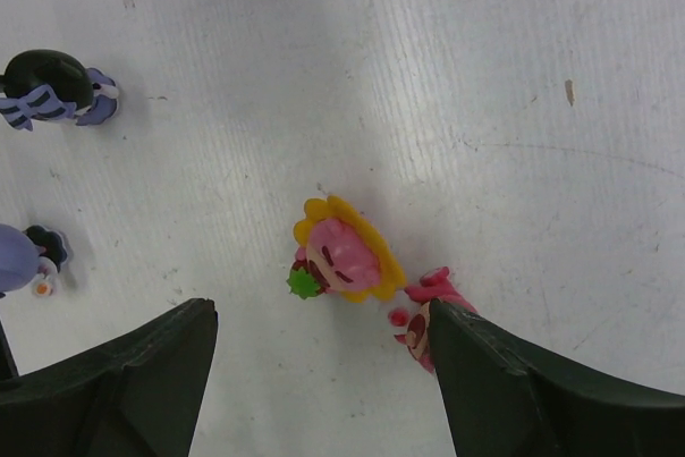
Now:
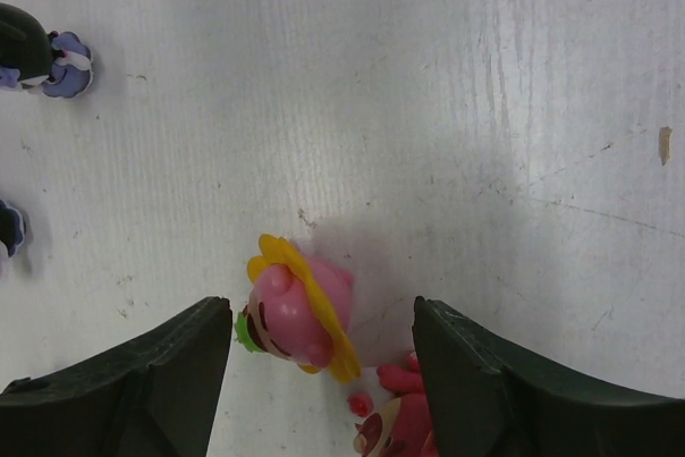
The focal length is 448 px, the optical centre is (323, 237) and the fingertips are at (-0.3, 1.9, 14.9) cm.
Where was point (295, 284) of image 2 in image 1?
[347, 228]
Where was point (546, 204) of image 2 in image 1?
[500, 147]
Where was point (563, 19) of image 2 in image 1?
[489, 15]
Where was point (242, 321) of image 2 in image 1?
[296, 273]
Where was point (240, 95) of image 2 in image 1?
[254, 101]
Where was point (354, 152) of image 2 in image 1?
[354, 132]
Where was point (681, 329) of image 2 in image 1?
[603, 216]
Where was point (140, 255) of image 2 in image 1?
[182, 249]
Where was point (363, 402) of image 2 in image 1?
[402, 314]
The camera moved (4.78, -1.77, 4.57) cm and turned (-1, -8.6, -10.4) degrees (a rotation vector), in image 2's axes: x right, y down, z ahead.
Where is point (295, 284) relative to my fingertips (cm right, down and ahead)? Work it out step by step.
Match in image 1: (347, 228)
Lens distortion: small
Corrected for the turn = (347, 228) rotated by (1, 8.6, 10.4) degrees = (417, 231)
Disparity in x = 417 - 295 = 122 px
Pixels from centre = 417 - 323 = 94 px
Depth = (focal length * move right - pixels from centre * move ahead) / disparity = (448 * 4.78 - 94 * 4.57) / 122 = (2141.44 - 429.58) / 122 = 1711.86 / 122 = 14.0 cm
Right of the camera = (x - centre x) * depth / focal length = (295 - 323) * 14.0 / 448 = -0.9 cm
Down from the camera = (y - centre y) * depth / focal length = (284 - 237) * 14.0 / 448 = 1.5 cm
From the fingertips = (right, down, depth) - fingertips = (-0.9, 1.5, 14.0) - (-0.3, 1.9, 14.9) = (-0.6, -0.4, -0.9) cm
Is that point where the fingertips would close? yes
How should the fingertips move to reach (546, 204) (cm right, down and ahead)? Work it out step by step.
Match in image 1: (500, 147)
Lens distortion: small
Corrected for the turn = (500, 147) rotated by (1, 8.6, 10.4) degrees = (599, 174)
Disparity in x = 599 - 546 = 53 px
Pixels from centre = 599 - 323 = 276 px
Depth = (focal length * move right - pixels from centre * move ahead) / disparity = (448 * 4.78 - 276 * 4.57) / 53 = (2141.44 - 1261.32) / 53 = 880.12 / 53 = 16.6 cm
Right of the camera = (x - centre x) * depth / focal length = (546 - 323) * 16.6 / 448 = 8.3 cm
Down from the camera = (y - centre y) * depth / focal length = (204 - 237) * 16.6 / 448 = -1.2 cm
From the fingertips = (right, down, depth) - fingertips = (8.3, -1.2, 16.6) - (-0.3, 1.9, 14.9) = (8.6, -3.1, 1.7) cm
Is that point where the fingertips would close? no
